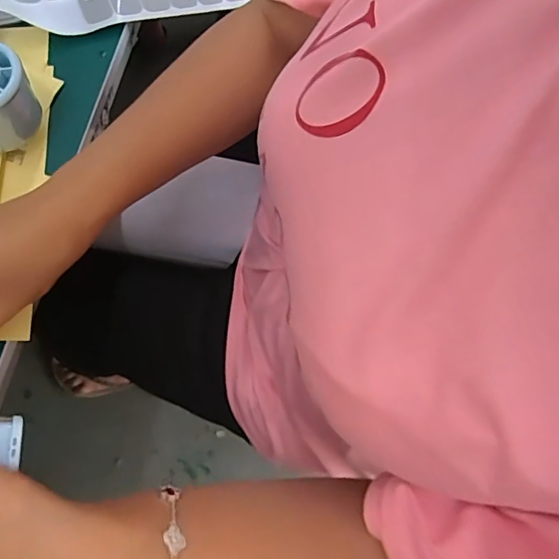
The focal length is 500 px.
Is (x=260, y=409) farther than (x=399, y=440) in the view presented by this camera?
Yes

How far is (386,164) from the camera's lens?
0.233 meters

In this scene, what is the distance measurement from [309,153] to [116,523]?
0.189 meters

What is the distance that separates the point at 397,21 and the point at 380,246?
0.098 meters

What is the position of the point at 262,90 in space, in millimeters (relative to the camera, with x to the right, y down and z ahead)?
(-12, -126, 323)

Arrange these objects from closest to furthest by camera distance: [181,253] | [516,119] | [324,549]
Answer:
[516,119], [324,549], [181,253]

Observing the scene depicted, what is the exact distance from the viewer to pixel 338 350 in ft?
0.808

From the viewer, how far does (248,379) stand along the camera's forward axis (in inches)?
19.32

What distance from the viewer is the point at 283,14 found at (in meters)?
0.319

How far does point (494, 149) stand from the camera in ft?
0.683

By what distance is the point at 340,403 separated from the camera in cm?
25.7

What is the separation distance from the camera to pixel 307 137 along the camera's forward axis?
252 mm

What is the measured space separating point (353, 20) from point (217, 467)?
3.047 feet

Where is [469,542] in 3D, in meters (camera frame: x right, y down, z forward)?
(0.076, 0.110, 0.268)

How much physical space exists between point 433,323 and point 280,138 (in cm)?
11.4

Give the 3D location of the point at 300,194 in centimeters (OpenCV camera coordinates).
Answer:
(0.8, -4.4, 25.7)

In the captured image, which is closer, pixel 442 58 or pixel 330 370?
pixel 442 58

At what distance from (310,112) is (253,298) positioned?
0.744 feet

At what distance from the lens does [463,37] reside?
0.682 ft

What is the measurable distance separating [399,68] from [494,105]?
4.1 cm

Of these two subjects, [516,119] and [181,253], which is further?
[181,253]

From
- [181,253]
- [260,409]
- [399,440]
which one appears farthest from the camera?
[181,253]

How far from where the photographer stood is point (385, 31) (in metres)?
0.224
